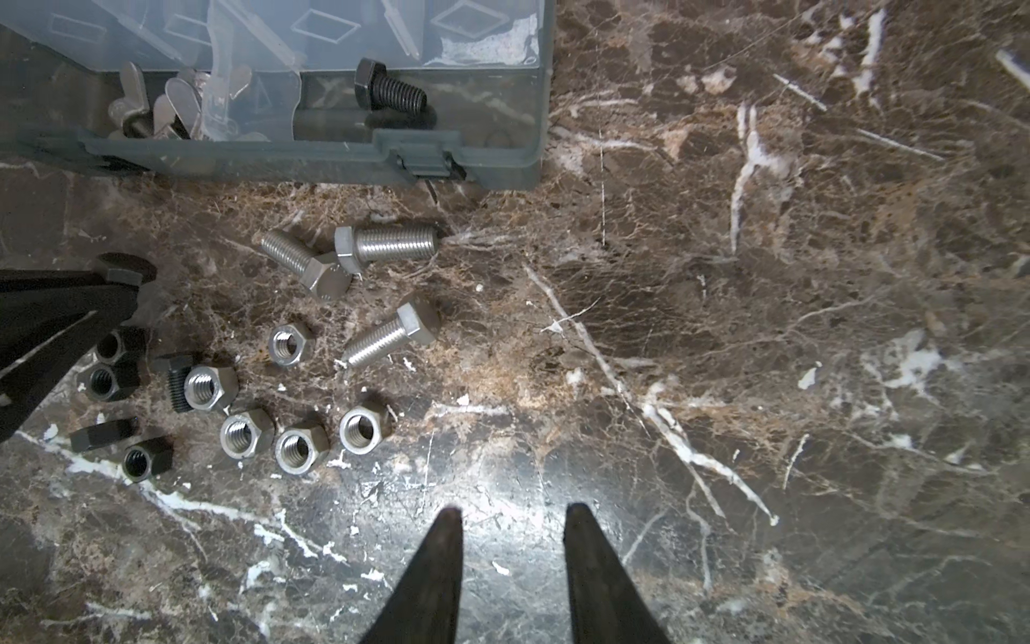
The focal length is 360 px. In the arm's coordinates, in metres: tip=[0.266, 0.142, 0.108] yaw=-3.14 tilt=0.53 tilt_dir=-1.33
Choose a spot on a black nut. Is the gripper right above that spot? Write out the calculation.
Black nut: at (148, 457)
Going straight down, the gripper lands at: (540, 432)
Error right in the image ≈ -0.228 m
Error up in the image ≈ -0.020 m
Image right, in the arm's axes = (cos(yaw), sin(yaw)) = (cos(-3.14), sin(-3.14)) = (-1.000, -0.002)
Image up, in the arm's axes = (-sin(yaw), cos(yaw)) = (0.002, -1.000)
Move = error right × image right + error up × image up = -0.228 × (-1.000, -0.002) + (-0.020) × (0.002, -1.000) = (0.228, 0.020) m
New position = tip + move = (0.266, 0.142) + (0.228, 0.020) = (0.494, 0.162) m
Distance to move = √(0.228² + 0.020²) = 0.229 m
Lined up (within 0.02 m)? 0.229 ≥ 0.02, so no
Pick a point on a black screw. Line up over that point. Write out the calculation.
Black screw: at (381, 92)
Going straight down, the gripper lands at: (540, 432)
Error right in the image ≈ -0.083 m
Error up in the image ≈ 0.166 m
Image right, in the arm's axes = (cos(yaw), sin(yaw)) = (cos(-3.14), sin(-3.14)) = (-1.000, -0.002)
Image up, in the arm's axes = (-sin(yaw), cos(yaw)) = (0.002, -1.000)
Move = error right × image right + error up × image up = -0.083 × (-1.000, -0.002) + 0.166 × (0.002, -1.000) = (0.083, -0.166) m
New position = tip + move = (0.266, 0.142) + (0.083, -0.166) = (0.349, -0.024) m
Distance to move = √(0.083² + (-0.166)²) = 0.186 m
Lined up before moving (within 0.02 m)? 0.186 ≥ 0.02, so no
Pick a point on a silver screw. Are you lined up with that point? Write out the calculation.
Silver screw: at (416, 320)
Going straight down, the gripper lands at: (540, 432)
Error right in the image ≈ -0.060 m
Error up in the image ≈ 0.054 m
Image right, in the arm's axes = (cos(yaw), sin(yaw)) = (cos(-3.14), sin(-3.14)) = (-1.000, -0.002)
Image up, in the arm's axes = (-sin(yaw), cos(yaw)) = (0.002, -1.000)
Move = error right × image right + error up × image up = -0.060 × (-1.000, -0.002) + 0.054 × (0.002, -1.000) = (0.060, -0.054) m
New position = tip + move = (0.266, 0.142) + (0.060, -0.054) = (0.326, 0.088) m
Distance to move = √(0.060² + (-0.054)²) = 0.081 m
Lined up (within 0.02 m)? 0.081 ≥ 0.02, so no
